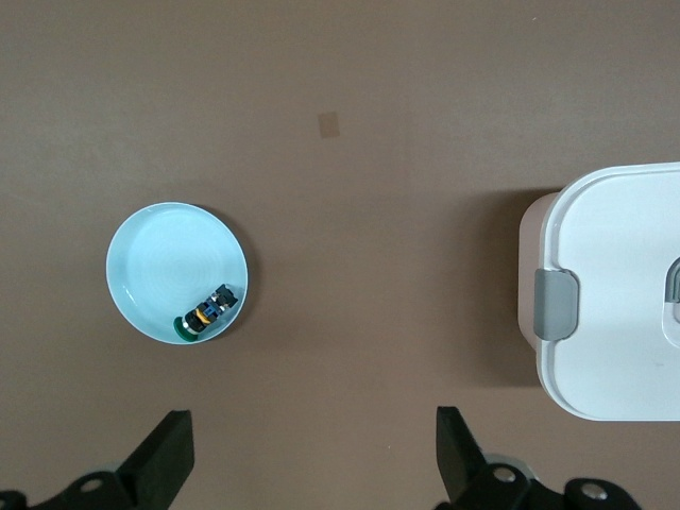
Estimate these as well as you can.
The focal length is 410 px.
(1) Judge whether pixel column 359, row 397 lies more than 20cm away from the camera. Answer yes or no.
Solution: yes
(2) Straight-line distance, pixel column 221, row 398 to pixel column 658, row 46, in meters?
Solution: around 0.686m
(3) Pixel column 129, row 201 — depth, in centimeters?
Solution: around 53.0cm
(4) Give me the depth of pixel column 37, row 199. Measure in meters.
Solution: around 0.538m
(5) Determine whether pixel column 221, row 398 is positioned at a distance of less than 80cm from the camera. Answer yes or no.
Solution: yes
